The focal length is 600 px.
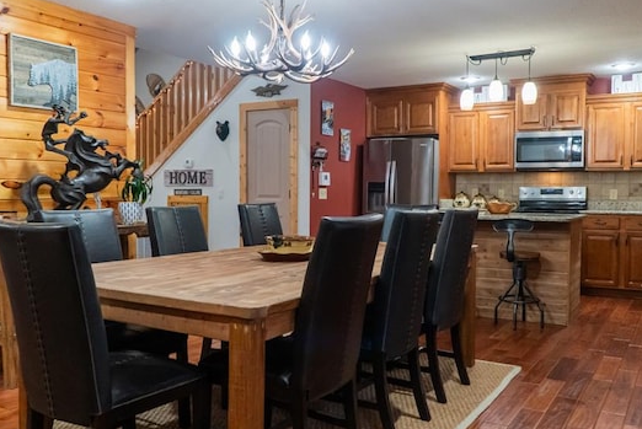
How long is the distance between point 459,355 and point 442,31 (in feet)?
8.32

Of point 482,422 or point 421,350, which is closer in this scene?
point 482,422

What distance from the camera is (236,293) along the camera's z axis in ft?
6.80

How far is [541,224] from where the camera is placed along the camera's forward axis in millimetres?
4950

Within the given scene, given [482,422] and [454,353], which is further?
[454,353]

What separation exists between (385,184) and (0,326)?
451 cm

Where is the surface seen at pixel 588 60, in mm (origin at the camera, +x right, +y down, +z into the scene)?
(2547, -1464, 5706)

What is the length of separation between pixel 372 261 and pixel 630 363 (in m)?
2.56

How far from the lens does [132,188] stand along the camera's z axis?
4.29 metres

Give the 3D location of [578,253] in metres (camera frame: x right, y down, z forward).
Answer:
(2.30, 0.35, 5.35)

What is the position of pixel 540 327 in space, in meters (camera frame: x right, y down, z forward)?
(1.75, 0.90, 4.80)

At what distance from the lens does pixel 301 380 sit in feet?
6.67

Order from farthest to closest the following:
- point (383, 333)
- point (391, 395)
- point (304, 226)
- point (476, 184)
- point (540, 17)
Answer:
1. point (476, 184)
2. point (304, 226)
3. point (540, 17)
4. point (391, 395)
5. point (383, 333)

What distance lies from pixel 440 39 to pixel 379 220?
3176mm

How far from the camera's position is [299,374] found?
6.67 feet

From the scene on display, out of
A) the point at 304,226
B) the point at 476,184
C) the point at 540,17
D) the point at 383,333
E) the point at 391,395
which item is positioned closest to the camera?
the point at 383,333

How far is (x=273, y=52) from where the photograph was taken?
324 cm

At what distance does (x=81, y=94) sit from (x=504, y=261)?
3.58m

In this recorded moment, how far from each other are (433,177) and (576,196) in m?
1.60

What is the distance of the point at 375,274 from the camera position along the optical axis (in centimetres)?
257

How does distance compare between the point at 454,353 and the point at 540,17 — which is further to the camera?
the point at 540,17

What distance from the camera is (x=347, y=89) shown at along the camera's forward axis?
694 cm

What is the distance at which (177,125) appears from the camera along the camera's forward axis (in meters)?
7.22
